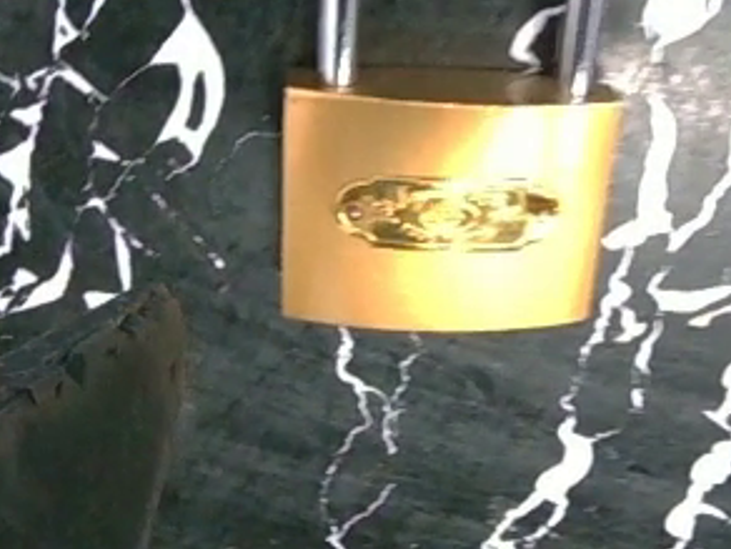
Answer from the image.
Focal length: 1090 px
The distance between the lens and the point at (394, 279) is 19.3 cm.
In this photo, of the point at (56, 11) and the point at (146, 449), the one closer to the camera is the point at (146, 449).
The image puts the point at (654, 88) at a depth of 19.1 cm.
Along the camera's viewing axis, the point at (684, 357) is 22.3 cm out.
